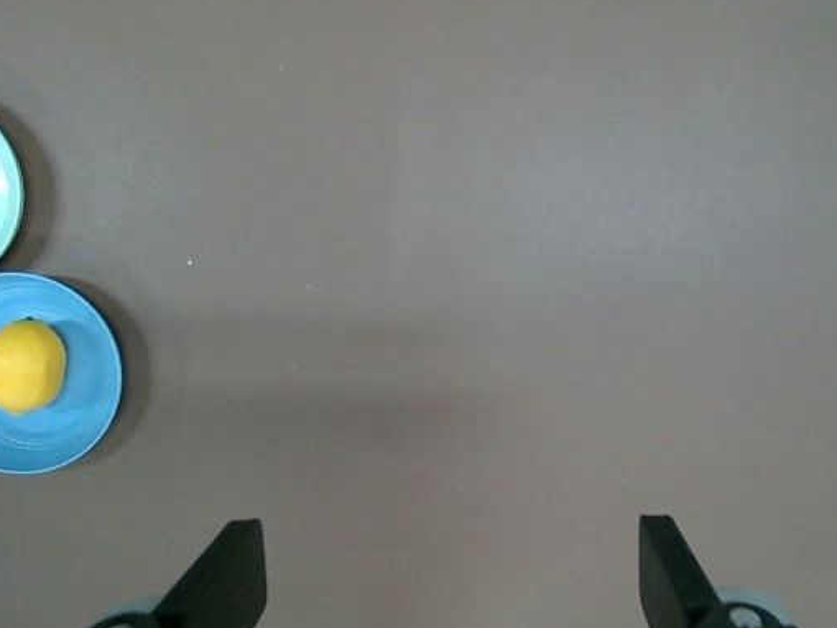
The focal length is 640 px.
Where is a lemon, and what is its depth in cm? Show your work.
Pixel: (25, 369)
Endpoints: (3, 410), (47, 324)
Size in pixels = sqrt((47 - 3)^2 + (410 - 324)^2) = 97 px
True size ≈ 8.7 cm
Depth = focal length * true size / size in pixels = 640 * 8.7 / 97 = 57.4 cm
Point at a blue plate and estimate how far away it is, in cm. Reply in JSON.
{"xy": [87, 395], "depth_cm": 63.1}
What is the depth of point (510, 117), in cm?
61.8
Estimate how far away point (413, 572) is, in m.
0.655
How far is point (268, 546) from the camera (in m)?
0.653
